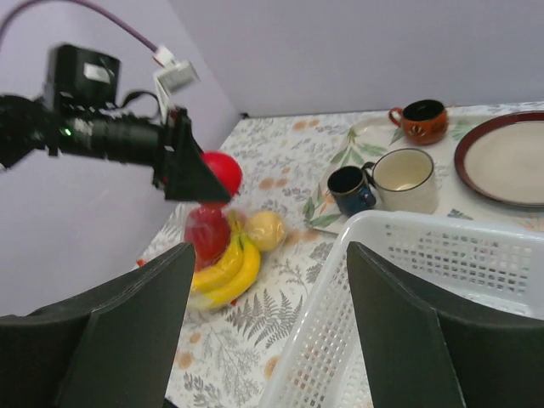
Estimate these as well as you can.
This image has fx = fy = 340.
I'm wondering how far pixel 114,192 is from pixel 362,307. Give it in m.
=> 0.801 meters.
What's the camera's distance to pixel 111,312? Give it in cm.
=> 7.5 centimeters.
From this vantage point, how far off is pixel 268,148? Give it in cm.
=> 86.6 centimeters.
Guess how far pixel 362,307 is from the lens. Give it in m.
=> 0.124 meters.
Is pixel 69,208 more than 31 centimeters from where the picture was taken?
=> Yes.
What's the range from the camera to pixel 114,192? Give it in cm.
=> 80.4 centimeters.
